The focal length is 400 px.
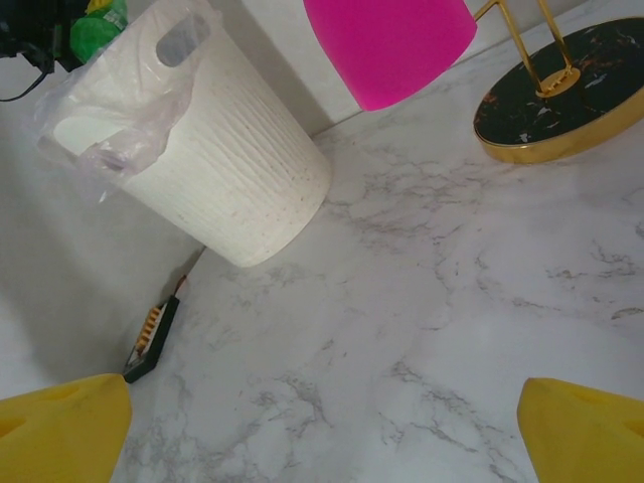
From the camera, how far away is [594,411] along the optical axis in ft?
0.24

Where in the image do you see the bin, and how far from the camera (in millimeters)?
[252, 191], 496 millimeters

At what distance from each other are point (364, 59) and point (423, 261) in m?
0.18

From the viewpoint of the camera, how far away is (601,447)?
0.07 m

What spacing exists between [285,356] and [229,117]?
0.28 m

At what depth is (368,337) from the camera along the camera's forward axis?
1.093 ft

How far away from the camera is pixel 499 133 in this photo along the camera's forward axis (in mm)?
352

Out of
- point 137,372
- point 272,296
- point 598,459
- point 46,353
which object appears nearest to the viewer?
point 598,459

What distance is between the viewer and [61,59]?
421 mm

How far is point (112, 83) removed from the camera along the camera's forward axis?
391mm

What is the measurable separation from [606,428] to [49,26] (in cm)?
52.1

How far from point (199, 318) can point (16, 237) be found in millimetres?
343

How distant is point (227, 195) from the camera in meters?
0.49

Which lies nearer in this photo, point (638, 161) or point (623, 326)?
point (623, 326)

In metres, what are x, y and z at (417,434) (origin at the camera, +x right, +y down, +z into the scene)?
(0.061, 0.121, 0.250)

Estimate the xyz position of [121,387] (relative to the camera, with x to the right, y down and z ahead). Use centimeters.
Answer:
(-4.7, 3.3, 9.1)

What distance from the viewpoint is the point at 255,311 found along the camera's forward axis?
0.49 metres

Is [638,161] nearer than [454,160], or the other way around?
[638,161]
